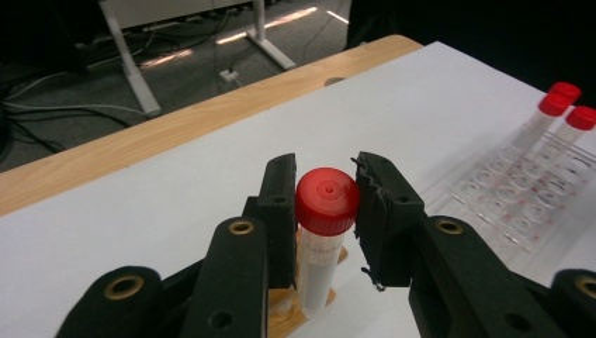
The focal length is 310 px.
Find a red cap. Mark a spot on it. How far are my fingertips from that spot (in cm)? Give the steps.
Where the fingertips would meet: pixel (324, 190), depth ~ 11.4 cm
Red cap: pixel (579, 119), depth ~ 25.2 cm
Ahead = object depth - fingertip depth = 25.2 - 11.4 = 13.8 cm
Right of the fingertips ~ 22.5 cm
Down from the fingertips ~ -5.0 cm
Distance = sqrt(ahead**2 + right**2 + down**2) = sqrt(13.8**2 + 22.5**2 + (-5.0)**2) = 26.9 cm
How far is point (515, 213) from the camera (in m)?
0.253
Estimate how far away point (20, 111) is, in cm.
137.5
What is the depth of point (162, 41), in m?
1.823
